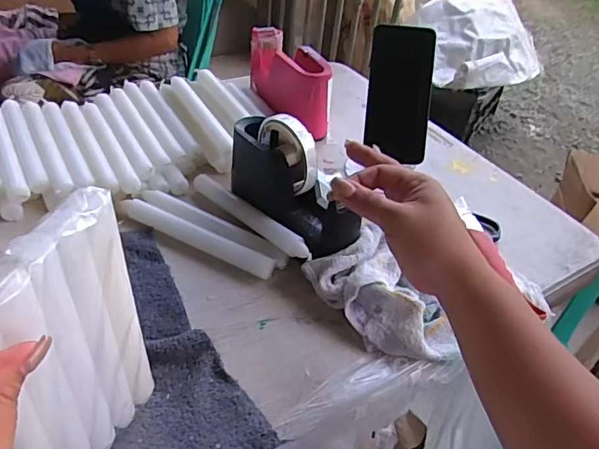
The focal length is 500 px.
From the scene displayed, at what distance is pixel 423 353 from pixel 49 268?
319 millimetres

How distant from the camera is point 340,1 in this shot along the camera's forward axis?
1.988 meters

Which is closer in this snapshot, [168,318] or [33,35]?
[168,318]

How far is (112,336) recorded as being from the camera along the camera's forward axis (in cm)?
31.4

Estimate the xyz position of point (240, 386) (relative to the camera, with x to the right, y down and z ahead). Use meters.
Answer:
(-0.049, 0.135, 0.414)

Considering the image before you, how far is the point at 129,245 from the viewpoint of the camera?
20.55 inches

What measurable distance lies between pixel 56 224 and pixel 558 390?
32.0 centimetres

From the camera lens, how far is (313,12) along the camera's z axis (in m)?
2.131

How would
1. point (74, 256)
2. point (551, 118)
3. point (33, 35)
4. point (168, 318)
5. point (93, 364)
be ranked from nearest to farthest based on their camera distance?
point (74, 256) < point (93, 364) < point (168, 318) < point (33, 35) < point (551, 118)

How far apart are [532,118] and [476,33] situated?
0.692 m

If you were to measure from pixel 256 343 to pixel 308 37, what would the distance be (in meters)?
2.013

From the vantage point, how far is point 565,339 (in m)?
0.907

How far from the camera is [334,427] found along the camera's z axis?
0.415 meters

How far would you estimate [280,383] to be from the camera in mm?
422

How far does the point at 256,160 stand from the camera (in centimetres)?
54.0

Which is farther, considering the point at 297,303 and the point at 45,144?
the point at 45,144

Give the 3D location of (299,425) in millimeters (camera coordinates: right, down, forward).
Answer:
(0, 161, 398)

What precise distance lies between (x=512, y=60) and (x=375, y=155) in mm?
2007

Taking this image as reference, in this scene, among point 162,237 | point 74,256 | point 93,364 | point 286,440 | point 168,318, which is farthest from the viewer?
point 162,237

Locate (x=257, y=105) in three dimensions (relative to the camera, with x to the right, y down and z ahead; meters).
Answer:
(-0.061, -0.172, 0.715)

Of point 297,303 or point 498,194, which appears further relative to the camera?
point 498,194

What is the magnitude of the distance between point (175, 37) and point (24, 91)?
36.0 cm

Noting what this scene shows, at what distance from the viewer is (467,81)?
77.92 inches
